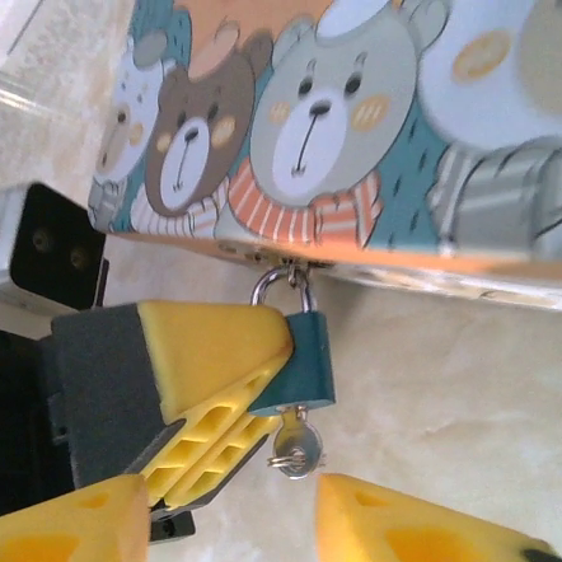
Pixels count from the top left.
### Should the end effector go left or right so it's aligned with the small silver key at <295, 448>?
Right, I think.

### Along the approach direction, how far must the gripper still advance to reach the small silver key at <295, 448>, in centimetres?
About 3.0 centimetres along the axis.

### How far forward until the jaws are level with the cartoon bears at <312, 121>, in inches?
I'd say 1.9 inches.

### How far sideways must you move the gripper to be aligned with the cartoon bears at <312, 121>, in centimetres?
Looks like 1.8 centimetres to the right.

